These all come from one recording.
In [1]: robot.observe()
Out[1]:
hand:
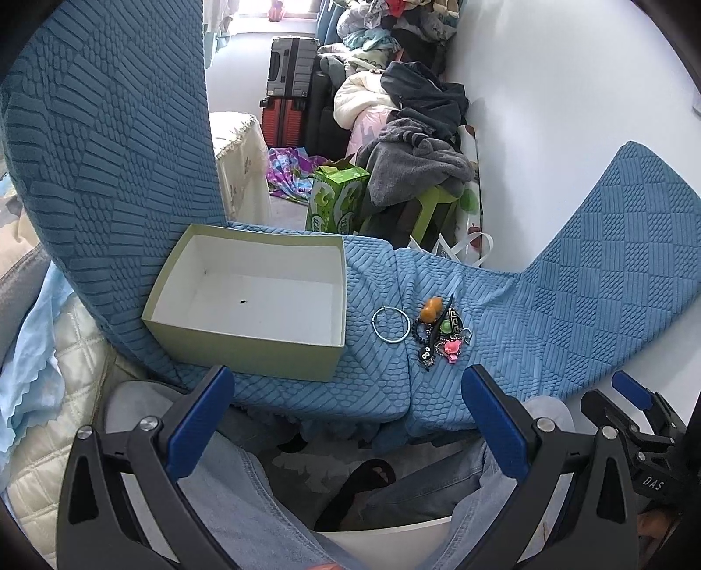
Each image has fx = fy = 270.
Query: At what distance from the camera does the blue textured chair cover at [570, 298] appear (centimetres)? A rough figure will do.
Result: 44
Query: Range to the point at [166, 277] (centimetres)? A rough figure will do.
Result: 30
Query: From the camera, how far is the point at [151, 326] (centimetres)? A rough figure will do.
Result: 25
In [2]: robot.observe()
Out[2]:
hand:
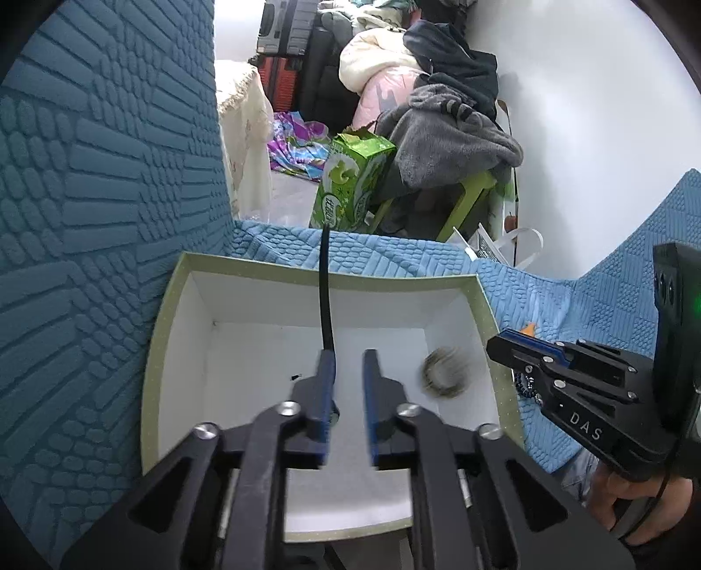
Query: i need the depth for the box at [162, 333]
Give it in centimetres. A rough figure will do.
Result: 14
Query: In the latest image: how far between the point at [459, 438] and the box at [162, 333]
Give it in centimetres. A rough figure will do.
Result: 17
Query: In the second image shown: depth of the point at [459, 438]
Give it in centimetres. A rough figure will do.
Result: 7
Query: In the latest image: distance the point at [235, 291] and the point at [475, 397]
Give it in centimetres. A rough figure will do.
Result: 22
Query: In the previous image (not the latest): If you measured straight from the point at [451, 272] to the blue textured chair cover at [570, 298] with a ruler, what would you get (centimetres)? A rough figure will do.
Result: 29
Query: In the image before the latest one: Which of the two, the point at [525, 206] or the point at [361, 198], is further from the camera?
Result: point at [361, 198]
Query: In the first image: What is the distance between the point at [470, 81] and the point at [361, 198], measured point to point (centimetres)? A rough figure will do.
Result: 84
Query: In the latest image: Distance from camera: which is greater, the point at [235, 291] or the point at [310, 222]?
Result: point at [310, 222]
